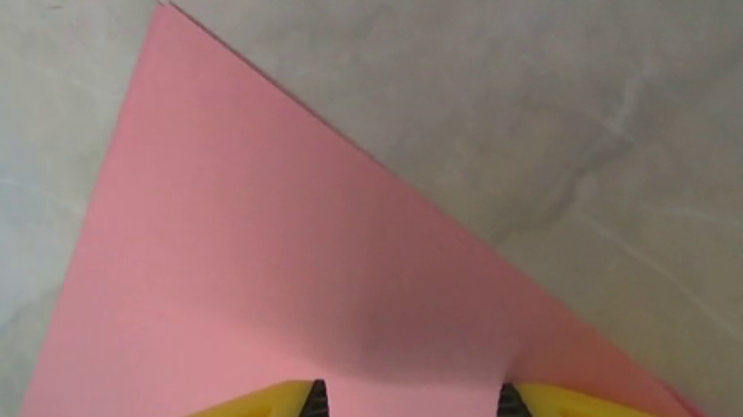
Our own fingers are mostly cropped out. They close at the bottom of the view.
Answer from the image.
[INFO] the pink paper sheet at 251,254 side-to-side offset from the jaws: Left 25 mm.
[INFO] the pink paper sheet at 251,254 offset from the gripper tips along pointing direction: 17 mm.
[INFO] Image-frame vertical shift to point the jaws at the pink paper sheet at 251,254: Up.
